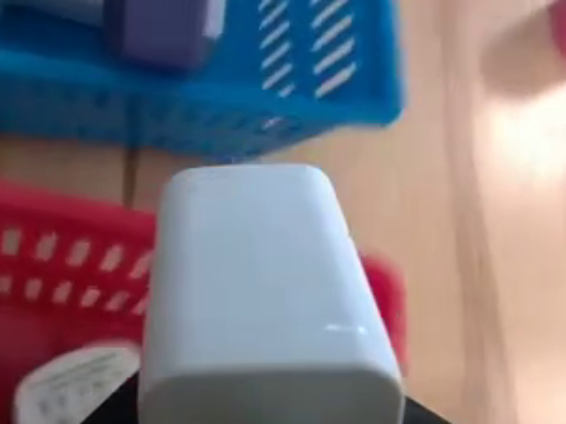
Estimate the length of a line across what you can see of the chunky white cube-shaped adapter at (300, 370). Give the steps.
True span ≈ 2.7 cm
Edge pixels: (142, 370), (398, 370)
Apparent span = 398 - 142 = 256 px
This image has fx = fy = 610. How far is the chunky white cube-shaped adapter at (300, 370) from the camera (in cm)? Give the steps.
Depth = focal length × true span / apparent span = 610 × 2.7 / 256 = 6.4 cm
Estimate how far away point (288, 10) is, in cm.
17.9
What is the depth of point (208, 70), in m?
0.187
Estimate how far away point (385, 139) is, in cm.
21.5
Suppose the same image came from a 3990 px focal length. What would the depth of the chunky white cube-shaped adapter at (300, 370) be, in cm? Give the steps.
Depth = focal length × true span / apparent span = 3990 × 2.7 / 256 = 42.1 cm
